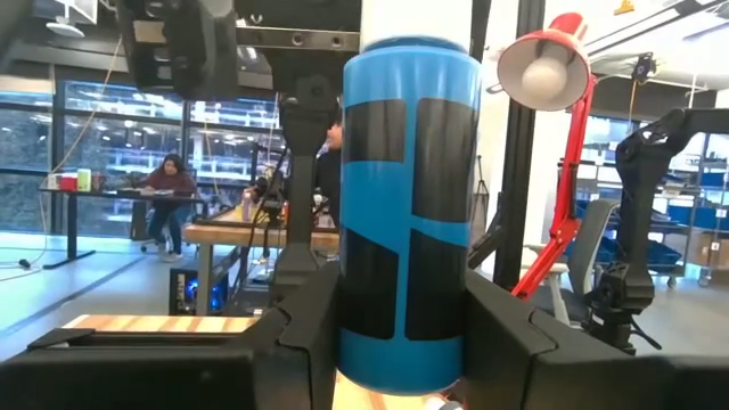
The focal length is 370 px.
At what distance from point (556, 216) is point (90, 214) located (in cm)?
462.1

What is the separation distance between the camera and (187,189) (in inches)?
153.85

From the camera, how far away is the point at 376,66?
0.080 metres

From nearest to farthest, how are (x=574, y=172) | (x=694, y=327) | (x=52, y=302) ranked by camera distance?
(x=574, y=172)
(x=52, y=302)
(x=694, y=327)

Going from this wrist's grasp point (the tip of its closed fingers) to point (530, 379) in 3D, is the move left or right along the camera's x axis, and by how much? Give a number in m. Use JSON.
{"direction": "right", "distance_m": 0.018}

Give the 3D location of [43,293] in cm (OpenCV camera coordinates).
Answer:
(-253.5, 66.6, 286.2)

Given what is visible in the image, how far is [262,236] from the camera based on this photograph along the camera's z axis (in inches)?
72.49

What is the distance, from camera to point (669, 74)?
179.12 inches

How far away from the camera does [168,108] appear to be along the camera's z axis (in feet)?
13.264

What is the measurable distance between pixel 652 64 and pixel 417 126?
5.812m

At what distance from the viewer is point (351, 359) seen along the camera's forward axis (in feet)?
0.280

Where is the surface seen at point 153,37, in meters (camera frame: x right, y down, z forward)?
(-0.101, -0.081, 0.172)

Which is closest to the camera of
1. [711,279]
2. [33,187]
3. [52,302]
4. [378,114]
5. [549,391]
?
[549,391]

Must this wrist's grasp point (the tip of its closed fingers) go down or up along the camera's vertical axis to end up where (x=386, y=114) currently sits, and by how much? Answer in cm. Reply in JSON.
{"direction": "up", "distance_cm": 3.9}

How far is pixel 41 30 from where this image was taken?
385.7 centimetres

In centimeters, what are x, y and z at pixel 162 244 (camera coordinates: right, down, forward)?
(-222.4, 38.9, 398.5)

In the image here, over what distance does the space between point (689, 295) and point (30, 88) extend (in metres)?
7.673

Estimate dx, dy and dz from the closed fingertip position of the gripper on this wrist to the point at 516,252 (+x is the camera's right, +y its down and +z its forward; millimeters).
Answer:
(245, 55, 516)

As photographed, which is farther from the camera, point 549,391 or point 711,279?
point 711,279

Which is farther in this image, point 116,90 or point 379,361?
point 116,90

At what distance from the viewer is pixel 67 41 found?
3907 millimetres

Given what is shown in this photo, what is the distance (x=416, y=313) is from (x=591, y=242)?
227.6 cm

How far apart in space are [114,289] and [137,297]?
304 mm

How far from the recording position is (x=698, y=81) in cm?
451.6

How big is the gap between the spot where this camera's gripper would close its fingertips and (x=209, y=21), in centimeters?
13.9

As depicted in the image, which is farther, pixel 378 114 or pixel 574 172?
pixel 574 172

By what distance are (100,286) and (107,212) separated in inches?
45.65
